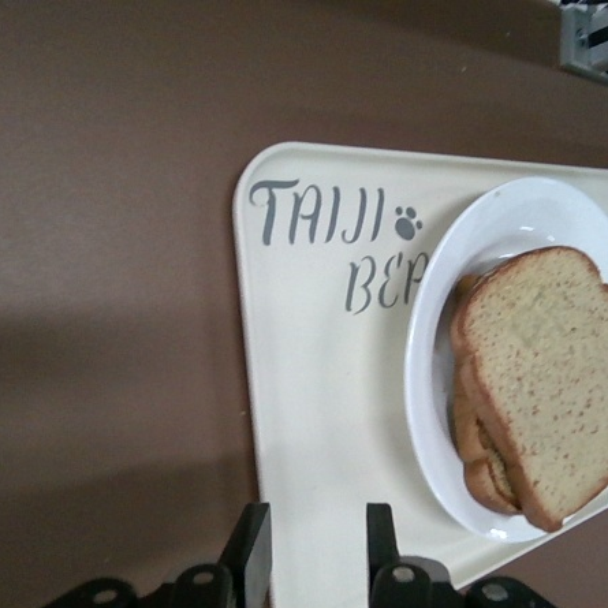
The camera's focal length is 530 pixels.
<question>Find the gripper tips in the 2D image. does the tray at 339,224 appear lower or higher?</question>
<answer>higher</answer>
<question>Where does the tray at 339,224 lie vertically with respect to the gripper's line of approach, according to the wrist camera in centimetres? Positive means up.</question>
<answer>10.9</answer>
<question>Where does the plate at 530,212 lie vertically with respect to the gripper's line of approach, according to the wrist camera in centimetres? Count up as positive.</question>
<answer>12.2</answer>
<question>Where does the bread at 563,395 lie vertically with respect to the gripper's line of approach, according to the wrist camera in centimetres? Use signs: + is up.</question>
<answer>1.6</answer>
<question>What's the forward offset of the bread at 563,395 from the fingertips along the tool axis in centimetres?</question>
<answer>13.6</answer>
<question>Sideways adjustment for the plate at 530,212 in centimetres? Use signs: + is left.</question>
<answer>-12.0</answer>
